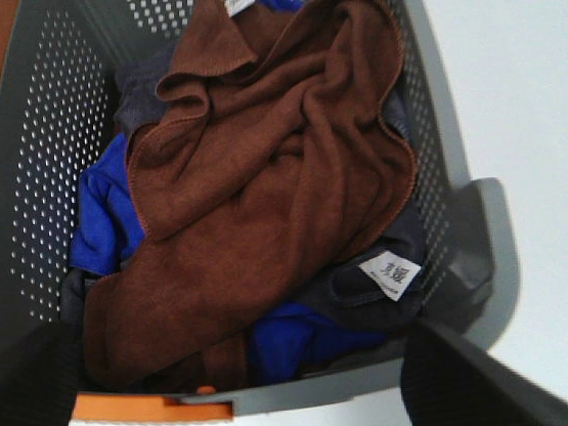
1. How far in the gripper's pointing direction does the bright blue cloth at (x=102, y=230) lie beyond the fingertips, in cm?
24.2 centimetres
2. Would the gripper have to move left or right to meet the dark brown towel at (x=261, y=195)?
Right
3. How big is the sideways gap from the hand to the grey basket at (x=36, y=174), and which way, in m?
0.131 metres left
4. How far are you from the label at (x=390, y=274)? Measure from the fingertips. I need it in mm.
222 millimetres
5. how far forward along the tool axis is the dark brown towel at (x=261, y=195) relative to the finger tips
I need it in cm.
20.4 centimetres
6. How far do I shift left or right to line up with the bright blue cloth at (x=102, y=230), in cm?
9.6 centimetres left
